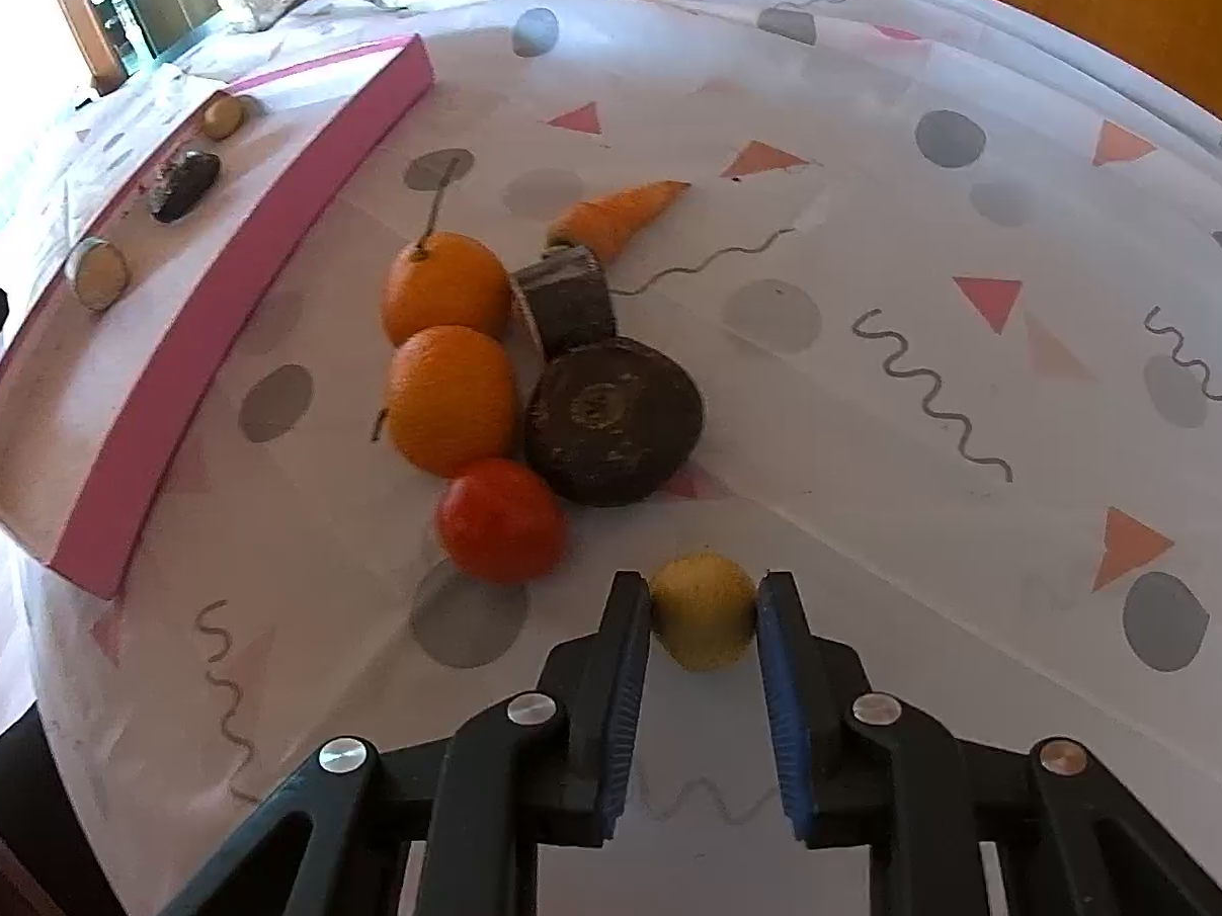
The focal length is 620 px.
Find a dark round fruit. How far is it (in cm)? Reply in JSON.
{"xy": [616, 418], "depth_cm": 14.8}
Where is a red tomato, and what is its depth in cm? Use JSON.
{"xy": [498, 519], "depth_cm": 13.3}
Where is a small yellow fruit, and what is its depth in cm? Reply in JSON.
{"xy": [701, 592], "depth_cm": 11.8}
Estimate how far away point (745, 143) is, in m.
0.24
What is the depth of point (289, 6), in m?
0.46
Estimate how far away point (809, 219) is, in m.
0.21
